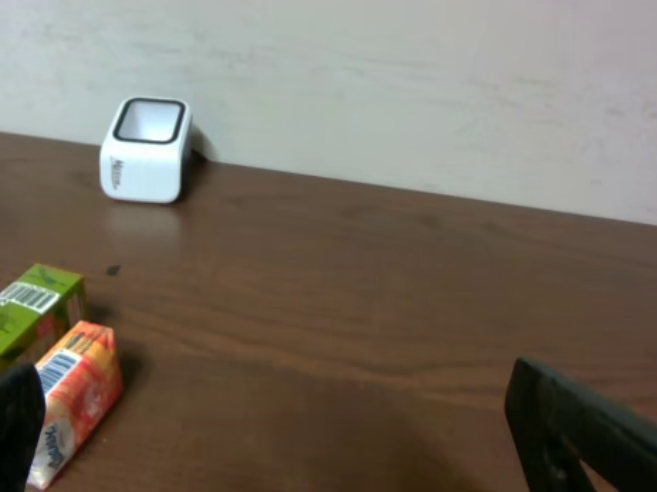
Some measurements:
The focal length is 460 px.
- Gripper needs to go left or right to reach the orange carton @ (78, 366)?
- Left.
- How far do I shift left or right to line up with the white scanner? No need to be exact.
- Left: 13 cm.
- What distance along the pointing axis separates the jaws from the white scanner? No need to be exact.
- 40 cm.
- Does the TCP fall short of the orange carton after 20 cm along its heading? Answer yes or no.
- No.
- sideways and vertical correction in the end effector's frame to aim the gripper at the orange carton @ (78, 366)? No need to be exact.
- Left: 10 cm, down: 9 cm.
